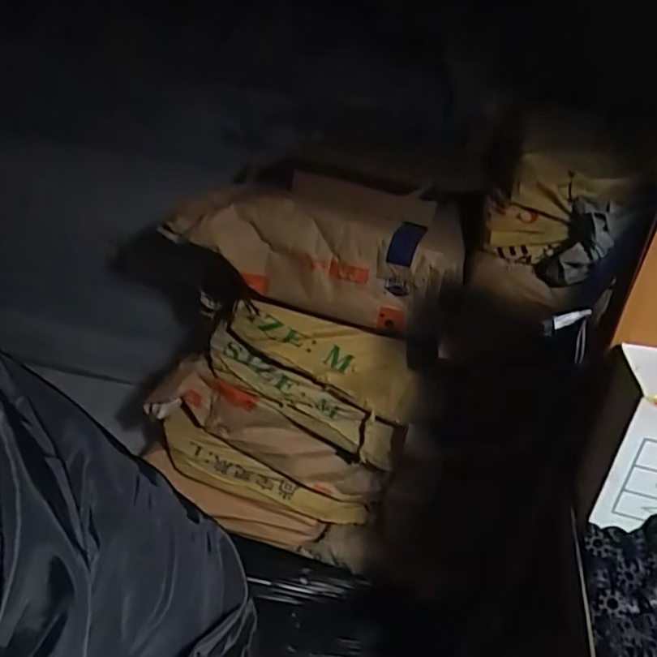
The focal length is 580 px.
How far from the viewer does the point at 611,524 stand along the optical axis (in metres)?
0.500

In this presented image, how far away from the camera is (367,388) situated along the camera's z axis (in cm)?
111.0

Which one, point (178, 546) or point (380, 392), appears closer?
point (178, 546)

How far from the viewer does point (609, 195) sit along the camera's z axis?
915 millimetres

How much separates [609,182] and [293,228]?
0.518 m

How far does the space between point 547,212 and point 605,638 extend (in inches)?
28.18

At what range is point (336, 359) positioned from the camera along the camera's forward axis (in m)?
1.117

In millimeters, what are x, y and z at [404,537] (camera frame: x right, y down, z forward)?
(168, 463, 1278)

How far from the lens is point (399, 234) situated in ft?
3.169

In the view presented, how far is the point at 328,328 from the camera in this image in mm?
1108

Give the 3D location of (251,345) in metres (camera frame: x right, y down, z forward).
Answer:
(-0.155, 0.034, 1.165)

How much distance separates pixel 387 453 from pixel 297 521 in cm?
37.8

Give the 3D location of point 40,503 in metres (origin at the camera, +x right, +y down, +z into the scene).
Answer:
(-0.102, 0.062, 0.204)

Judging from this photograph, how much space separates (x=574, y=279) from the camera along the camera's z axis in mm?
958

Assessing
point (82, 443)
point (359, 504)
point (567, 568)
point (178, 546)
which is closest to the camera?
point (82, 443)

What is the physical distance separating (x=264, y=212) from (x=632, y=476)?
2.350ft

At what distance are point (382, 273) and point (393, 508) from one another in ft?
1.852

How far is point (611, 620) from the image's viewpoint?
1.400 ft

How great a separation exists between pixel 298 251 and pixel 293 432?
17.68 inches

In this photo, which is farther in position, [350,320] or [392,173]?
[350,320]

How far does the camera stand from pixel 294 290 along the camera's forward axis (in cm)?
107.9

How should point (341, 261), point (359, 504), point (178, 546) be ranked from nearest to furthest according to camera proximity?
1. point (178, 546)
2. point (341, 261)
3. point (359, 504)

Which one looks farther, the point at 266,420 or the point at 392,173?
the point at 266,420
